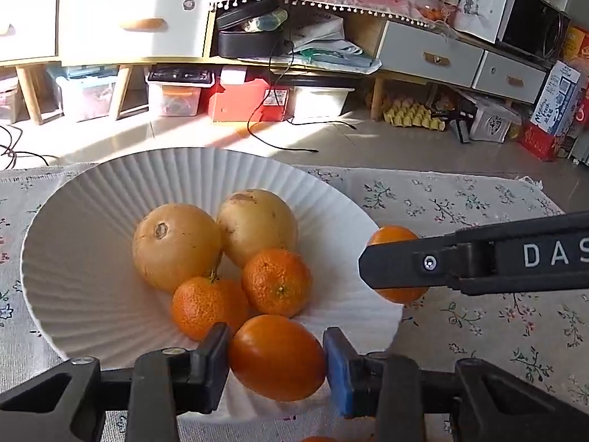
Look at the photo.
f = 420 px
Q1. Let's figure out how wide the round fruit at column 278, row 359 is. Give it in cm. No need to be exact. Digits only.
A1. 3

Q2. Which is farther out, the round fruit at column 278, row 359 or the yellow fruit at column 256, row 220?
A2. yellow fruit

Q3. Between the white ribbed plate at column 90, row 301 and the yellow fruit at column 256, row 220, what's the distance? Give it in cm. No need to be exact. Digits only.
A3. 10

